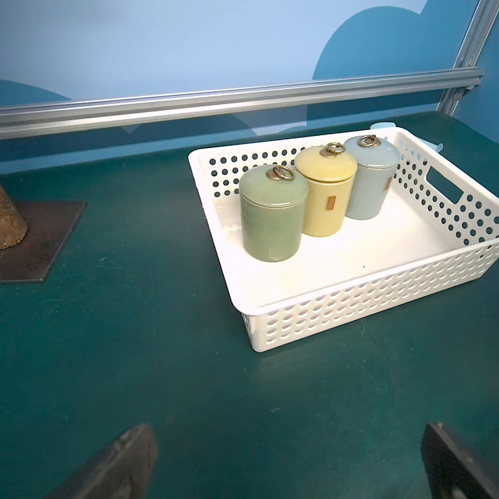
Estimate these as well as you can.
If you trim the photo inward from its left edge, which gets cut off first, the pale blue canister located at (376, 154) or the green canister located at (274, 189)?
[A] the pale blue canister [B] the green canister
[B] the green canister
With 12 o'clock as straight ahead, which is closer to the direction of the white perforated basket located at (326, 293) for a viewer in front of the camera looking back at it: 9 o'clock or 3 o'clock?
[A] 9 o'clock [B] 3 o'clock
[A] 9 o'clock
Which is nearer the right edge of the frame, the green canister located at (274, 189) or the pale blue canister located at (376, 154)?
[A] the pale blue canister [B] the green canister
[A] the pale blue canister
